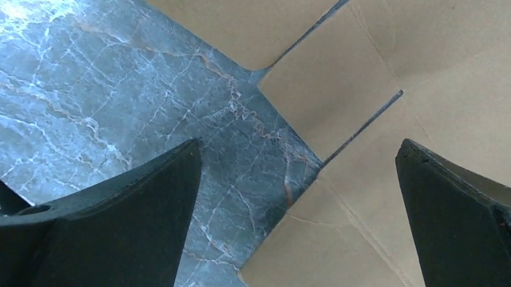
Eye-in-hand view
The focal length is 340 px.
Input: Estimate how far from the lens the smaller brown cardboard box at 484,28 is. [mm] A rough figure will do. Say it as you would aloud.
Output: One hundred ninety-three millimetres
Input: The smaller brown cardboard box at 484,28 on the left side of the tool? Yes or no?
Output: No
